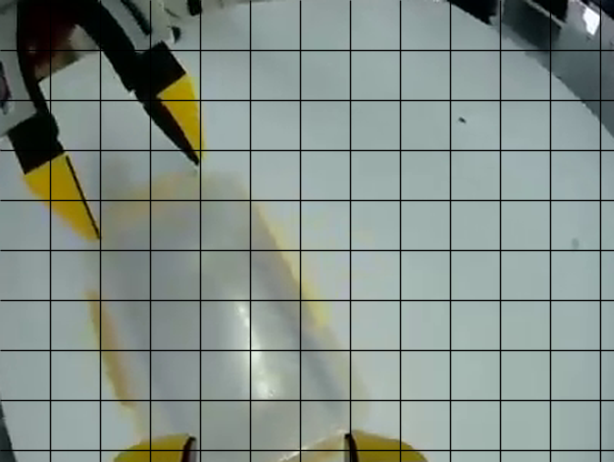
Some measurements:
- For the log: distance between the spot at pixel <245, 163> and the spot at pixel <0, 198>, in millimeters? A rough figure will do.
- 319 mm
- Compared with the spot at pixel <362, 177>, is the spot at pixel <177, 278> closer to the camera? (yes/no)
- yes
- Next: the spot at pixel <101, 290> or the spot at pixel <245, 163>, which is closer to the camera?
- the spot at pixel <101, 290>
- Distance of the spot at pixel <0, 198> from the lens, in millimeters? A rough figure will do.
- 270 mm
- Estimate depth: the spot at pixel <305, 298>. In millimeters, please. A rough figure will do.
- 236 mm
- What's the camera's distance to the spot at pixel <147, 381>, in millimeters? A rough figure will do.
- 191 mm
